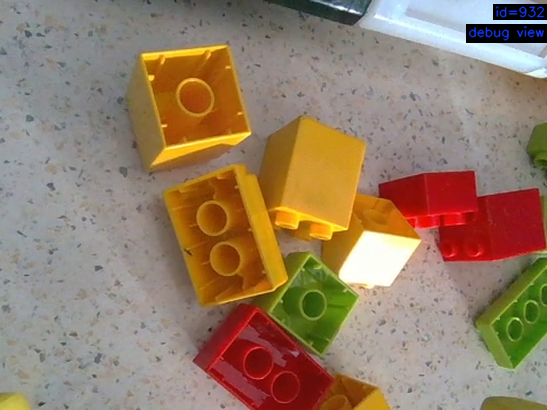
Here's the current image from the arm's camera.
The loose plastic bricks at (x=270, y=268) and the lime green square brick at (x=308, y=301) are 4 centimetres apart.
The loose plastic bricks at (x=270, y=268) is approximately 4 centimetres in width.
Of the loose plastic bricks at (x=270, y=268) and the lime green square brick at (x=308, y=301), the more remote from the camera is the lime green square brick.
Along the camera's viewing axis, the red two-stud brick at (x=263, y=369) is 18 centimetres out.
